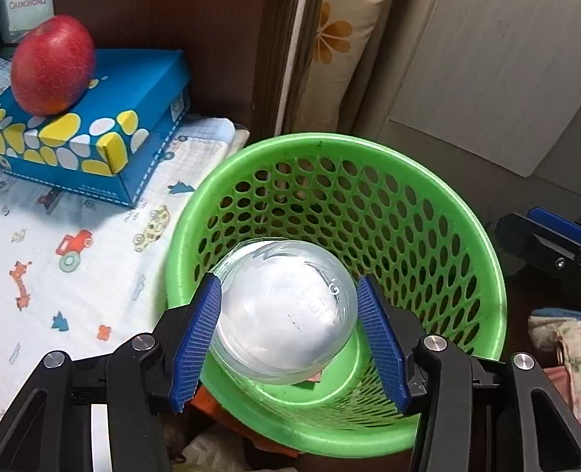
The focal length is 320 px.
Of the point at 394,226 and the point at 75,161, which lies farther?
the point at 394,226

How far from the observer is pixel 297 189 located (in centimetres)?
32.5

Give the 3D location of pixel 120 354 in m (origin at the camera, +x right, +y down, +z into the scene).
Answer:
(-0.043, 0.032, 0.070)

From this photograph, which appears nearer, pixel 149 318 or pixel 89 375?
pixel 89 375

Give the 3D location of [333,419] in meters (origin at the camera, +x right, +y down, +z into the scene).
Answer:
(0.035, 0.153, 0.230)

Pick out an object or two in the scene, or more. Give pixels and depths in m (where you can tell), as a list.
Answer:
- clear plastic dome lid [282, 312]
- red apple [53, 64]: 0.172 m
- printed cloth [30, 238]: 0.236 m
- green basket [467, 238]: 0.266 m
- blue box [92, 135]: 0.200 m

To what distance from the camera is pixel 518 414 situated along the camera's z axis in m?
0.05

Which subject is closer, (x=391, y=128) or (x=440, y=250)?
(x=440, y=250)

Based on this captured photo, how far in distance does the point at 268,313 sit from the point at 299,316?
13 mm

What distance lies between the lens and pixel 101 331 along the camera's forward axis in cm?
20.6

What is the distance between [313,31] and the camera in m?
0.53

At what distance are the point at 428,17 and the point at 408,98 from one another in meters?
0.16

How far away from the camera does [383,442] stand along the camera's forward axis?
15.1cm

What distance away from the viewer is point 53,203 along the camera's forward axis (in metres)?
0.26

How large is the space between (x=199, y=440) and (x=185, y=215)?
43.4cm

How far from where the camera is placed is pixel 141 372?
0.218 feet

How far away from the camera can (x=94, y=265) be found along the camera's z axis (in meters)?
0.23

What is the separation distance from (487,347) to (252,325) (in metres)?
0.19
